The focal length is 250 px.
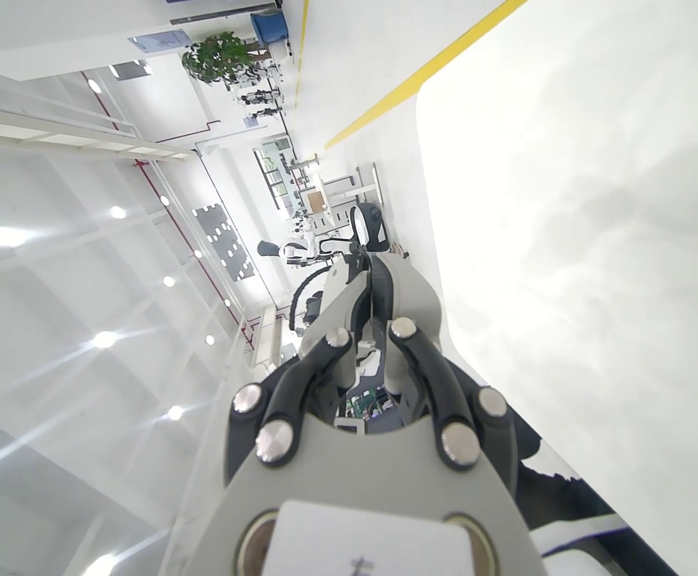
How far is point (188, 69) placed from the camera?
14.273 ft

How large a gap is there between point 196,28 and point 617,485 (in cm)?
623.6

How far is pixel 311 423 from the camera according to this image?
2.39 inches

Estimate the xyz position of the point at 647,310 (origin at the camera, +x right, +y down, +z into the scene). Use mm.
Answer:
(248, 37, 217)

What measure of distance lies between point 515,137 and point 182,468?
5905mm

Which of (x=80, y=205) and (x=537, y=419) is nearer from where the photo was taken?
(x=537, y=419)

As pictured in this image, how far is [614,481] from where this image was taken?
0.310 metres

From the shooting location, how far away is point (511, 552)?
1.69 inches

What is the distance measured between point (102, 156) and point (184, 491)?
6.053 meters

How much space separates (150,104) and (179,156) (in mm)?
1070

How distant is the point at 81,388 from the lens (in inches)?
122.10

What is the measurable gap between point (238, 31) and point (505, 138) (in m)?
6.063

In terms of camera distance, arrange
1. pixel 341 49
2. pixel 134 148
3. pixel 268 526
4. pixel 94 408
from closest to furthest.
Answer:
1. pixel 268 526
2. pixel 341 49
3. pixel 94 408
4. pixel 134 148

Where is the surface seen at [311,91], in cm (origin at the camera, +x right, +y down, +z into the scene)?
(-99.4, -302.4, 412.3)

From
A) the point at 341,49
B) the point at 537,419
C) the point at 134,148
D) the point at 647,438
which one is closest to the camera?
the point at 647,438

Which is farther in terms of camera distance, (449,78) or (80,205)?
(80,205)

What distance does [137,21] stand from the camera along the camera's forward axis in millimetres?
3438

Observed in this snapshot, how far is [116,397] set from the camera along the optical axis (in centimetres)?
344.2

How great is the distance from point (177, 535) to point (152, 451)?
1193 mm

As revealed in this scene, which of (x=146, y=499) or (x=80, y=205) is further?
(x=80, y=205)

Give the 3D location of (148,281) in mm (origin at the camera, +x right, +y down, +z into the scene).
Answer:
(-4172, 233, 4579)

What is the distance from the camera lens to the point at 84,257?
12.330 ft

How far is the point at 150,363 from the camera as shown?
407.5 cm
